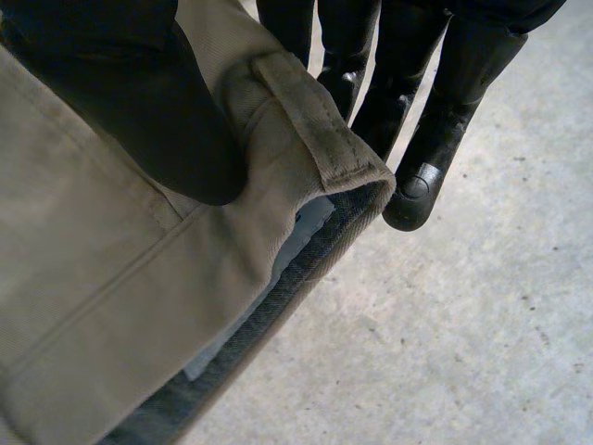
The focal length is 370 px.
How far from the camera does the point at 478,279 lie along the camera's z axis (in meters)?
0.745

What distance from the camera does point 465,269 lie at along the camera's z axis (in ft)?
2.468

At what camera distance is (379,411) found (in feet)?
2.259

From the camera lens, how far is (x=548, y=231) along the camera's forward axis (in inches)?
29.72

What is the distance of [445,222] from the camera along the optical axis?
0.781 m

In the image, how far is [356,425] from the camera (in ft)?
2.244

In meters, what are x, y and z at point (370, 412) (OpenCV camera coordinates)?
(0.146, 0.366, 0.689)

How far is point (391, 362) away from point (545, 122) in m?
0.629

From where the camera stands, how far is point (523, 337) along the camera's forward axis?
70.7 centimetres

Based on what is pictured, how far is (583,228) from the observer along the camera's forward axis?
2.461 ft

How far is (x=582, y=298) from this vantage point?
71.7 centimetres

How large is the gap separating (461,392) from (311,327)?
30.8 centimetres

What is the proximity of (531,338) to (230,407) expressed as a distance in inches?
23.71

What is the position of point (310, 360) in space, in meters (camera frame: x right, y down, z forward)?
(0.035, 0.279, 0.723)

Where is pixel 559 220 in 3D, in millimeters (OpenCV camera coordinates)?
(558, 1, 759)

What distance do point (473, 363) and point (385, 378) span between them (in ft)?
0.562

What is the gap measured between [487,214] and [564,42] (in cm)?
47.9

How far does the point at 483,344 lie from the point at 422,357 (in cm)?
12.3
